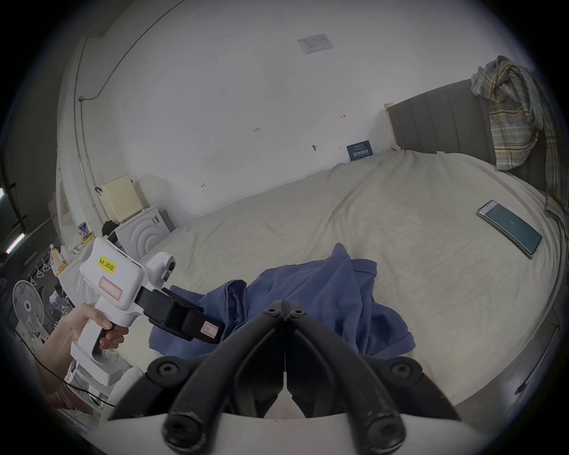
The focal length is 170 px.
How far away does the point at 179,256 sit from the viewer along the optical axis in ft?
2.066

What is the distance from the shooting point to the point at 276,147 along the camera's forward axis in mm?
1135

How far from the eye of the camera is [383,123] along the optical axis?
3.008 ft

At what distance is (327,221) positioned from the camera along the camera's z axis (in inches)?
16.10

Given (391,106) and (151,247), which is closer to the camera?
(391,106)

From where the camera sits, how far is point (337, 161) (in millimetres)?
1112

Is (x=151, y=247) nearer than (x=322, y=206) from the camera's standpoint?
No

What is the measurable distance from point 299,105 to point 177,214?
153.6 cm

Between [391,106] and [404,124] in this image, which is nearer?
[404,124]

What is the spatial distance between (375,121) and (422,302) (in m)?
1.247

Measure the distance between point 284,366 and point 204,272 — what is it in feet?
1.372

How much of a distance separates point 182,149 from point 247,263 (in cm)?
141.6

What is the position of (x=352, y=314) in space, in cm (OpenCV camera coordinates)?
(6.4, 8.2, 13.6)

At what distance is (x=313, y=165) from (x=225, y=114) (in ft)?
2.595

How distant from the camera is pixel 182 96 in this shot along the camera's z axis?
99.6 cm

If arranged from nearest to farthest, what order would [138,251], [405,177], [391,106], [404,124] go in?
1. [405,177]
2. [404,124]
3. [391,106]
4. [138,251]

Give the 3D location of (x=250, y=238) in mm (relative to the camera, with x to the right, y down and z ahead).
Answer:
(-105, 34, 514)

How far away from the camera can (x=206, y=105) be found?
103.4 centimetres

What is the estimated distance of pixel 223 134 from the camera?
3.734ft

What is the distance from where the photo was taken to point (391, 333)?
0.111 metres

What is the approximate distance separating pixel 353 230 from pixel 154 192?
199.5 centimetres

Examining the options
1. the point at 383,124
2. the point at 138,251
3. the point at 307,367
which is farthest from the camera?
the point at 138,251

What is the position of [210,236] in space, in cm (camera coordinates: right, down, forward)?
(-32.3, 4.1, 69.3)
